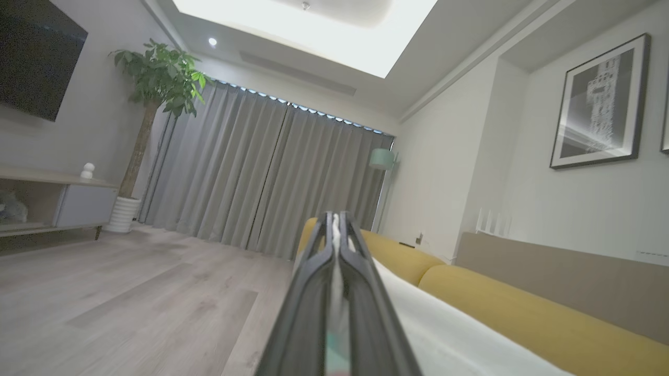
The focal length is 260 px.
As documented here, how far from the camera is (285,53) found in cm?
284.7

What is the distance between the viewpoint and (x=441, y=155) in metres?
2.217

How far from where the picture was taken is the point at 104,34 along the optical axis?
2.000 m

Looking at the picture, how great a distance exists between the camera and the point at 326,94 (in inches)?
137.70

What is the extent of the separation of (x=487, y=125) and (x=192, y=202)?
3278mm

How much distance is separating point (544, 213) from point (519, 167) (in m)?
0.392

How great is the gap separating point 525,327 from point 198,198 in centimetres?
342.8

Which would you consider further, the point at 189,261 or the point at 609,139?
the point at 189,261

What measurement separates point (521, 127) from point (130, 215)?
137.31 inches

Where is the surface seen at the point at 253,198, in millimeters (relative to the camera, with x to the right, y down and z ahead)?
(-1056, -9, 3356)

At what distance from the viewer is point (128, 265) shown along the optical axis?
181.5 cm

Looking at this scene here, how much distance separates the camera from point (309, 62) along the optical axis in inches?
115.09

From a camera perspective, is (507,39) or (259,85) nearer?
(507,39)

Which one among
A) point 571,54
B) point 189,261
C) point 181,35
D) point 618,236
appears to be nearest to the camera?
point 618,236

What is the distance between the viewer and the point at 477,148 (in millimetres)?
1725

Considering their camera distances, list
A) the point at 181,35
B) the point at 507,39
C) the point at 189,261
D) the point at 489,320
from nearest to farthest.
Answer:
the point at 489,320 → the point at 507,39 → the point at 189,261 → the point at 181,35

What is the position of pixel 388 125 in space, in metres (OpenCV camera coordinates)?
(0.774, -1.060, 3.634)

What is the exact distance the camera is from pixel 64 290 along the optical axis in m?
1.264

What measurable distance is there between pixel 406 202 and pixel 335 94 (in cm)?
185.4

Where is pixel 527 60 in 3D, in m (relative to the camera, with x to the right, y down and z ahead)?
(1.329, -0.955, 1.696)

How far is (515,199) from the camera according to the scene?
163.0 cm

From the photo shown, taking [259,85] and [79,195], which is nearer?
[79,195]

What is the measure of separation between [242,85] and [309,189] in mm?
1632
